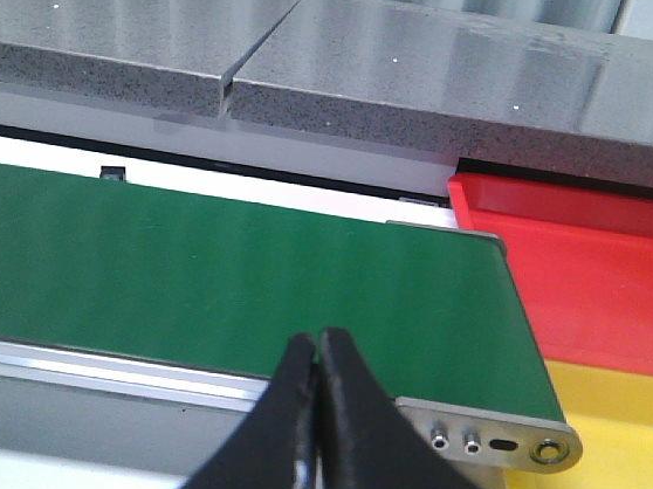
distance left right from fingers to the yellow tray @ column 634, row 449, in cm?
17.3 to the right
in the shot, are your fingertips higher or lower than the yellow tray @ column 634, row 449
higher
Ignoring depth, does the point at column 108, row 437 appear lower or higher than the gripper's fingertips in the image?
lower
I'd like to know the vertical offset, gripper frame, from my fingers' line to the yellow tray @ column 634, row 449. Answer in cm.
16.3 down
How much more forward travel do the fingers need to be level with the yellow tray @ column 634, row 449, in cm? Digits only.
16.2
